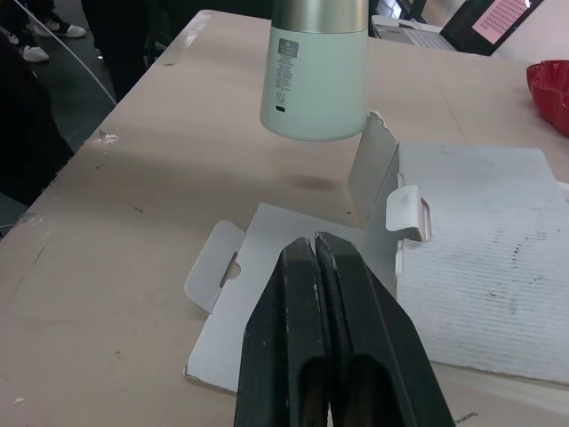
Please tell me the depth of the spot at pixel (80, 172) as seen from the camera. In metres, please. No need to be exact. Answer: 0.29 m
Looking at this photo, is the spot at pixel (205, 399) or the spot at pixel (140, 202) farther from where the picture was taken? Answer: the spot at pixel (140, 202)
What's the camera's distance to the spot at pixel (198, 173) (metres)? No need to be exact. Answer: 0.31 m
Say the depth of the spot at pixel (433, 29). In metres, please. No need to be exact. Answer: 0.93 m
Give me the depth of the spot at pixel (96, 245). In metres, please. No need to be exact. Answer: 0.24 m
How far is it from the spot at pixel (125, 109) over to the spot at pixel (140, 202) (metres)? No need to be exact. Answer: 0.15 m
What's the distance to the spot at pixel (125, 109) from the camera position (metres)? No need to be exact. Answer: 0.36 m
